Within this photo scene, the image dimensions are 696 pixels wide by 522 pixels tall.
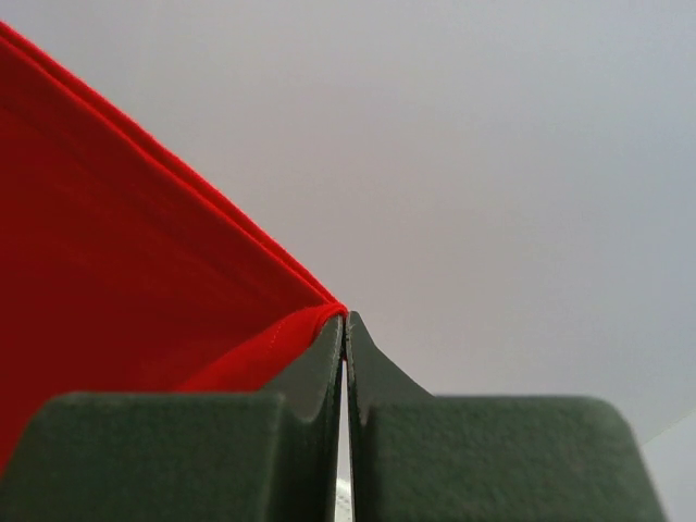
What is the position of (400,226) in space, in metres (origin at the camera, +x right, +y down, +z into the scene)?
(0.066, -0.049, 0.540)

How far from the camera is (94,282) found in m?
0.161

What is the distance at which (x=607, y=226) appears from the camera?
0.459 meters

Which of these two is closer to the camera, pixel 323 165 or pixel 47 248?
pixel 47 248

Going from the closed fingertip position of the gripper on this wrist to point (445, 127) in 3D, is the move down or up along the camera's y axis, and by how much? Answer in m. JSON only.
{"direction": "up", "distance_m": 0.176}

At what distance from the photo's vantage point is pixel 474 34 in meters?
0.446

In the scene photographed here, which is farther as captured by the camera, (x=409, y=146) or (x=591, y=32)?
(x=409, y=146)

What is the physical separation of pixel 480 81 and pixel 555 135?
99 mm

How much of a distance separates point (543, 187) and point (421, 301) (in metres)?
0.202

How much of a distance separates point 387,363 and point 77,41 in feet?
2.447

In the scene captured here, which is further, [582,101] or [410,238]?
[410,238]

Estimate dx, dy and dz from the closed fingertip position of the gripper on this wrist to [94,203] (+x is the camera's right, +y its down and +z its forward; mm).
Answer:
(-92, -42, 7)

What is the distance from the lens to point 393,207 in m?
0.535

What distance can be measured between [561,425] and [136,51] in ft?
2.326

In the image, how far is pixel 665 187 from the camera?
0.429 meters

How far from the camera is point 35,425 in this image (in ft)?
0.110

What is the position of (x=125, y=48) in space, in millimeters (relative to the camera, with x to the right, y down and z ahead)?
(-313, -305, 593)

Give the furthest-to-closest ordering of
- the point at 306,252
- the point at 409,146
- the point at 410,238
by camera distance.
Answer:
the point at 306,252 → the point at 410,238 → the point at 409,146

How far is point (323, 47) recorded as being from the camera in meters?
0.502

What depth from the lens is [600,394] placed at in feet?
1.702

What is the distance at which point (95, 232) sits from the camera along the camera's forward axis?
157 mm

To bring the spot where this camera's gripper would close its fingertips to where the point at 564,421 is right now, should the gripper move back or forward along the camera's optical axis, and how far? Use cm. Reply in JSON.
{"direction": "back", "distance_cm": 11.7}

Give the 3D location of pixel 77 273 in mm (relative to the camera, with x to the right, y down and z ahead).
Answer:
(-103, 3, 161)

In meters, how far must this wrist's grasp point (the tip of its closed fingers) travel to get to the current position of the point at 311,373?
0.060

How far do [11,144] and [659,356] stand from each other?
59.6 centimetres

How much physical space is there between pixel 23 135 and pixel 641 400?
24.39 inches

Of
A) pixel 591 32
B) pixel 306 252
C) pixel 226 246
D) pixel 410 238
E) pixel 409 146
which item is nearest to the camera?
pixel 226 246
